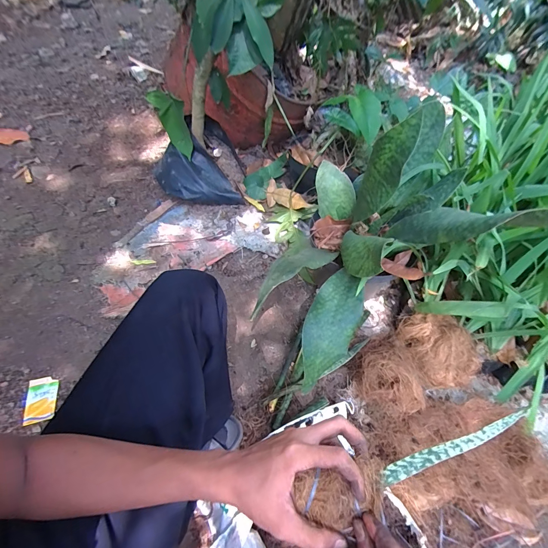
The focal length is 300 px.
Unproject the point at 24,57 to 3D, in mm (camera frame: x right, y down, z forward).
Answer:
(-1195, -1037, 1457)

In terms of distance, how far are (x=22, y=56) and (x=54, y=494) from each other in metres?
1.991

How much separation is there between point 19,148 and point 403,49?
7.496 ft

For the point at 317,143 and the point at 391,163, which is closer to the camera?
the point at 391,163

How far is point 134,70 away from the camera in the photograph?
1.467 metres

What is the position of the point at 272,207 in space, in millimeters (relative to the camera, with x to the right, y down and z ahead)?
(-7, -231, 1049)

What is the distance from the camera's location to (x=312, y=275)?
914mm

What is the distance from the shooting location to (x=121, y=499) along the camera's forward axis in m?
0.320

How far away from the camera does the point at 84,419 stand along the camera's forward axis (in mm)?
373

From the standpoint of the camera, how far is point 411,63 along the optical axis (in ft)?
6.435

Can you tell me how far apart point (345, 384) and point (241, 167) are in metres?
0.805

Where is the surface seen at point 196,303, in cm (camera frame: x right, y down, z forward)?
(-10.6, 4.0, 41.8)

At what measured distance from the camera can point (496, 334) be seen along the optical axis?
0.694 m

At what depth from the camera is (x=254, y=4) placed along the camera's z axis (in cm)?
59.8

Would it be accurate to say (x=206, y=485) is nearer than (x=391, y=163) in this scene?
Yes

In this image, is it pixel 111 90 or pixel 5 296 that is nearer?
pixel 5 296

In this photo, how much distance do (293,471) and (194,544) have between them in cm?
43.6

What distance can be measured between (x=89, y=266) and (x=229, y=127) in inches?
27.81

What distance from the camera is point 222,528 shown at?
526mm

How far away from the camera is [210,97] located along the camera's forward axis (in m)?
1.034

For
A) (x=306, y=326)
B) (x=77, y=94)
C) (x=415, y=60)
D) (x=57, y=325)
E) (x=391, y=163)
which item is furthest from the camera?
(x=415, y=60)

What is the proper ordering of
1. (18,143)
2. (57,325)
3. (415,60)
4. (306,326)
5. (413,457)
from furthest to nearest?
1. (415,60)
2. (18,143)
3. (57,325)
4. (306,326)
5. (413,457)

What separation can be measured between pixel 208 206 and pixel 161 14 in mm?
1481
